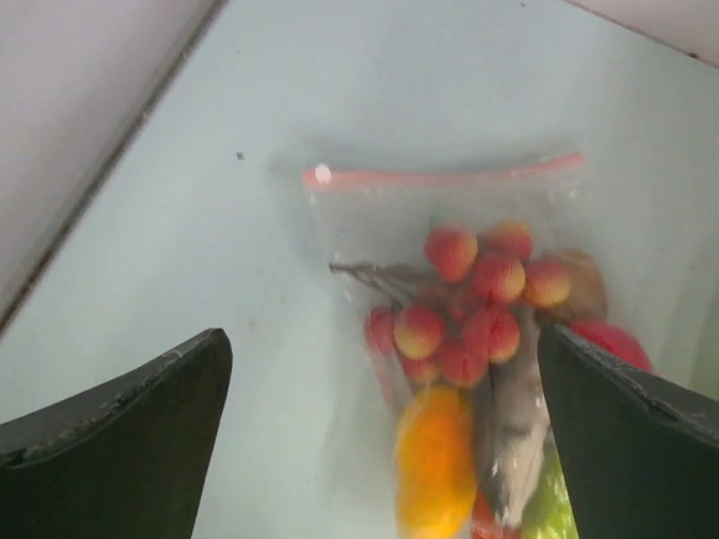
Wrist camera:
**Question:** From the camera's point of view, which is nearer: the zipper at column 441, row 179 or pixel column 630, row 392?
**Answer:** Pixel column 630, row 392

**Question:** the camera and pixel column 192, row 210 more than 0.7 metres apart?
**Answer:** No

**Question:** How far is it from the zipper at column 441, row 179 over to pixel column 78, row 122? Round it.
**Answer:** 0.32 metres

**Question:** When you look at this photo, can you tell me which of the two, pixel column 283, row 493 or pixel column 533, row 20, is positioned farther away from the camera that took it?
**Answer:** Pixel column 533, row 20

